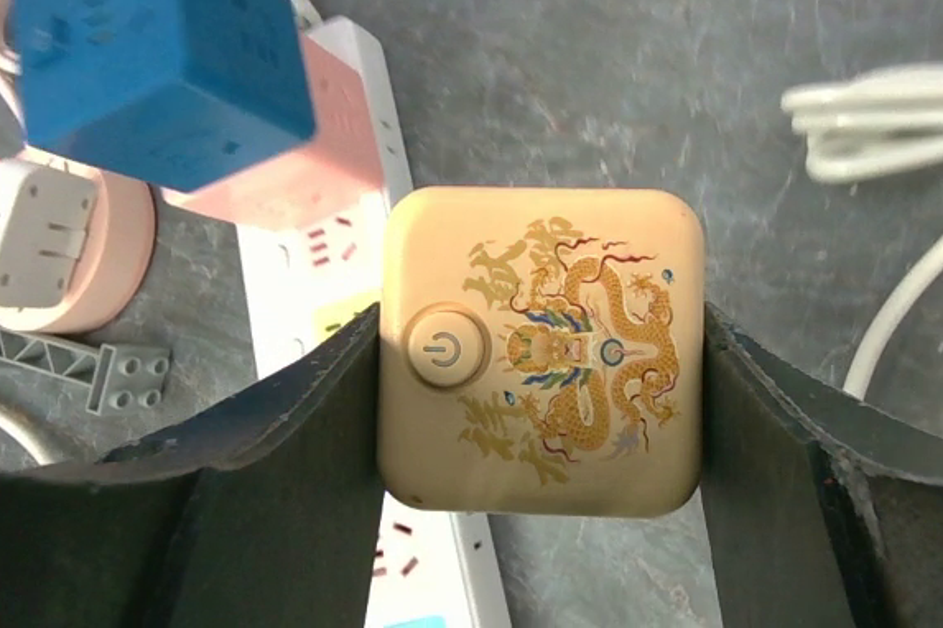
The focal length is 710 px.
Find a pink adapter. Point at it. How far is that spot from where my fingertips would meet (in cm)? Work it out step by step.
Where the fingertips would meet: at (543, 316), depth ≈ 15.0 cm
Pink adapter: at (310, 183), depth ≈ 26.8 cm
Ahead = object depth - fingertip depth = 26.8 - 15.0 = 11.8 cm
Right of the fingertips ≈ -8.9 cm
Down from the fingertips ≈ -3.7 cm
Distance = sqrt(ahead^2 + right^2 + down^2) = sqrt(11.8^2 + (-8.9)^2 + (-3.7)^2) = 15.2 cm
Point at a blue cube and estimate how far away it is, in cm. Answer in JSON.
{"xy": [155, 32], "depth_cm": 19.1}
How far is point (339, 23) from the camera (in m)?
0.321
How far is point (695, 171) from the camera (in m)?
0.284
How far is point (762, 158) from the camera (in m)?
0.276
